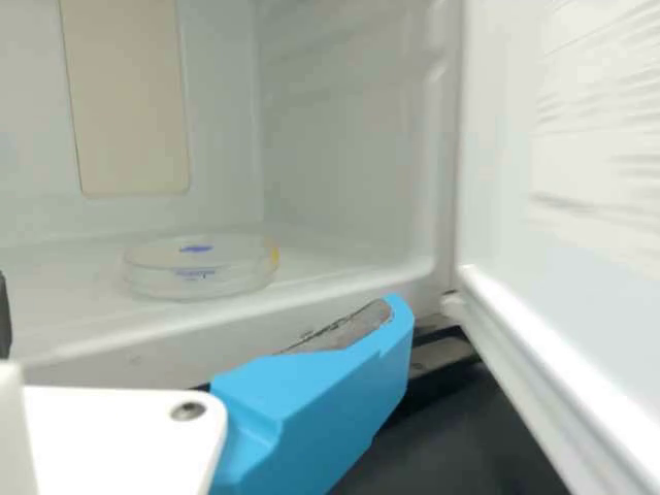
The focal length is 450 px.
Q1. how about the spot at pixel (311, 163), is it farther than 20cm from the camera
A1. Yes.

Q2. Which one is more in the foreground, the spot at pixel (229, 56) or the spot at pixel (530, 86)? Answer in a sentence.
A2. Of the spot at pixel (229, 56) and the spot at pixel (530, 86), the lower depth value goes to the spot at pixel (530, 86).

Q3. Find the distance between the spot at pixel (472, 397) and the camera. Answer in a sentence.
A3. The spot at pixel (472, 397) appears at a camera distance of 27.8cm.

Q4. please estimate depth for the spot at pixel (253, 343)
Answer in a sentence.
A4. The spot at pixel (253, 343) is at a depth of 23.9cm.

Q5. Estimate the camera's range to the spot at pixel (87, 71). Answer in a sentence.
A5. The range from the camera to the spot at pixel (87, 71) is 42.1cm.

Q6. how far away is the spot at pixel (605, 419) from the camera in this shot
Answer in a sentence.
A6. The z-distance from the camera to the spot at pixel (605, 419) is 12.4cm.

